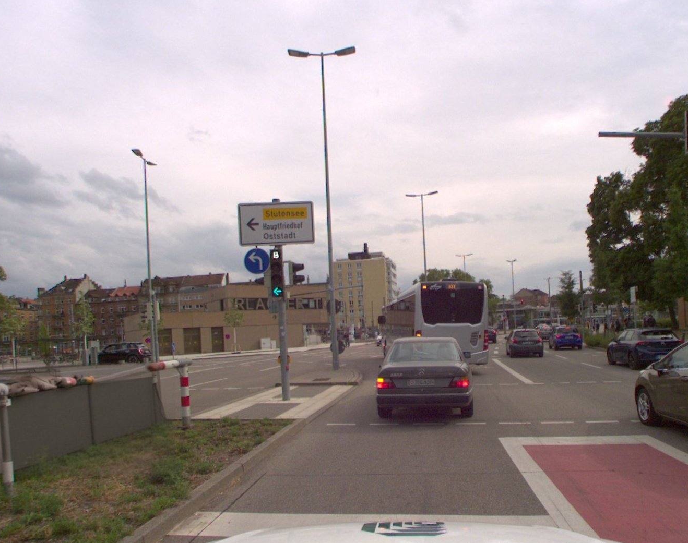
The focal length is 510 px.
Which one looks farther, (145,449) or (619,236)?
(619,236)

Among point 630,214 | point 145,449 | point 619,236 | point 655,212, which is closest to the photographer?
point 145,449

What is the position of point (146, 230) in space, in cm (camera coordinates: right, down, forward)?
(-1153, -225, 3206)

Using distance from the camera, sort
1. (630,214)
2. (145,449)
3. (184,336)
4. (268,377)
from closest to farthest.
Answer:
(145,449), (268,377), (630,214), (184,336)

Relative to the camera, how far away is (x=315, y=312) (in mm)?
64749

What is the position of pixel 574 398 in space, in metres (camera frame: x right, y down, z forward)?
(4.99, 2.68, 10.18)

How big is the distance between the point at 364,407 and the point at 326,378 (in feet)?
19.7

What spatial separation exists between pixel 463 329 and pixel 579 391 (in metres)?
5.39

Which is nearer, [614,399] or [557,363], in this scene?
[614,399]

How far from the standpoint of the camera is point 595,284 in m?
30.1

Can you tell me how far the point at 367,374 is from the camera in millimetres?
18471

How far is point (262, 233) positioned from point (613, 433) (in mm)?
8346

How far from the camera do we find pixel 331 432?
25.2 ft

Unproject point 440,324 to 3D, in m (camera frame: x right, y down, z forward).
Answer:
(3.25, 1.74, 16.40)

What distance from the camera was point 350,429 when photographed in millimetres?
7913

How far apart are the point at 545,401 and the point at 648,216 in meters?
37.1

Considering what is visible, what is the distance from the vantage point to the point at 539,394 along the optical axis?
11042mm

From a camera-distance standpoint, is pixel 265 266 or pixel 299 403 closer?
pixel 299 403

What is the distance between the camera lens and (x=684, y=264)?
17.6 m

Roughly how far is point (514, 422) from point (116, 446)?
5.87 metres

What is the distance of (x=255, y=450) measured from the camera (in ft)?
20.5

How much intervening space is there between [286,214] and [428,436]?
655 cm

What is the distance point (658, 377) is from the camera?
6877 millimetres
